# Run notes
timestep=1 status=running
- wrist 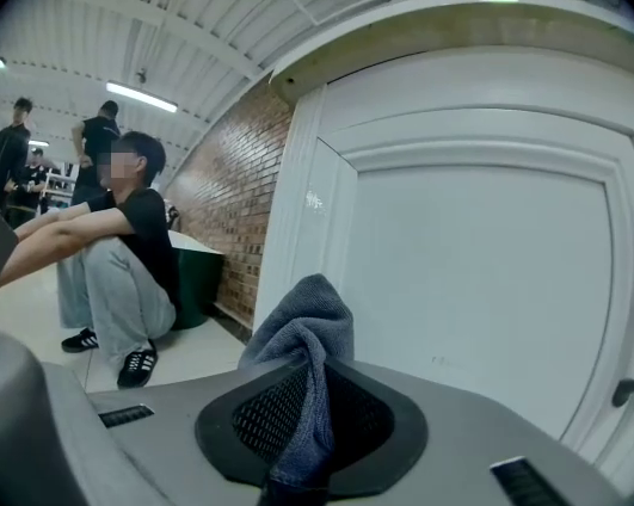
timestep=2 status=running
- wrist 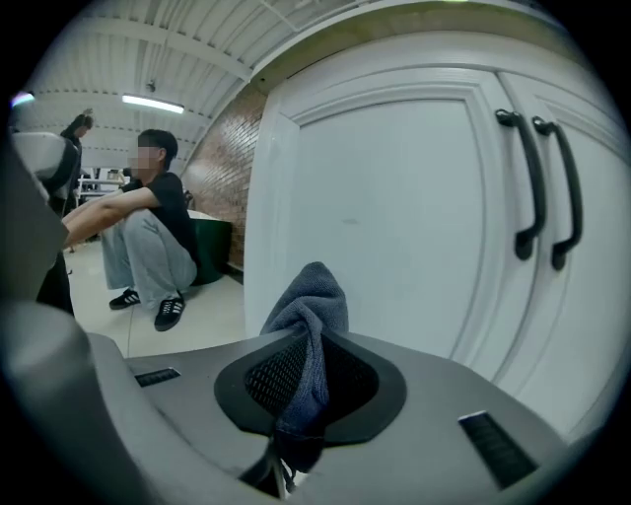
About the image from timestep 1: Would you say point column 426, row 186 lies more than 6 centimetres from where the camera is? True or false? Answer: true
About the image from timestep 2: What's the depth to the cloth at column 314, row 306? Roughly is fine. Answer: 11 centimetres
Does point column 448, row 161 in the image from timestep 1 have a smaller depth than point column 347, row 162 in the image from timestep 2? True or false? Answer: true
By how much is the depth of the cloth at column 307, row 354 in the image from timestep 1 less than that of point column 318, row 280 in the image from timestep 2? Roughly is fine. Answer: 3 centimetres
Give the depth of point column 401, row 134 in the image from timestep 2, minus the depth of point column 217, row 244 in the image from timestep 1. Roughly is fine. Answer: -135 centimetres
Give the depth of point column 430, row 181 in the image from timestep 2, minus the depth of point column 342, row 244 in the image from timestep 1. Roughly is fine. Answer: -5 centimetres
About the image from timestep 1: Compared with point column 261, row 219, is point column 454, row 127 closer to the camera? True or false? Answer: true
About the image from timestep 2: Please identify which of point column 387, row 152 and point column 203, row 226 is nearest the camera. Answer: point column 387, row 152
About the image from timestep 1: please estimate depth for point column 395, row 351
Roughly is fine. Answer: 11 centimetres
